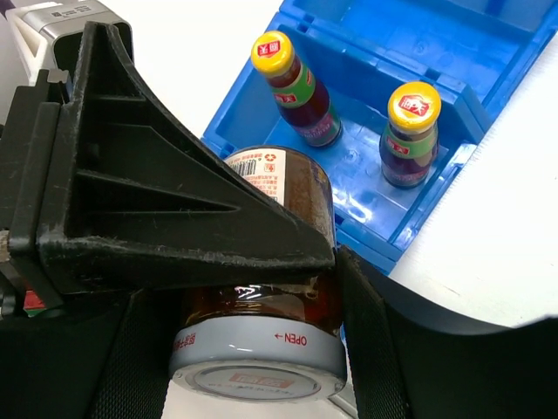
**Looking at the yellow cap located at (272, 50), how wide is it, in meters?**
0.032m

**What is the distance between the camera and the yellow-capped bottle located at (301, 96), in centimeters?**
30.2cm

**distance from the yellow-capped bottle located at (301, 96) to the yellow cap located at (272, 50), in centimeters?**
5.5cm

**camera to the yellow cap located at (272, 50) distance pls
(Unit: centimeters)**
25.6cm

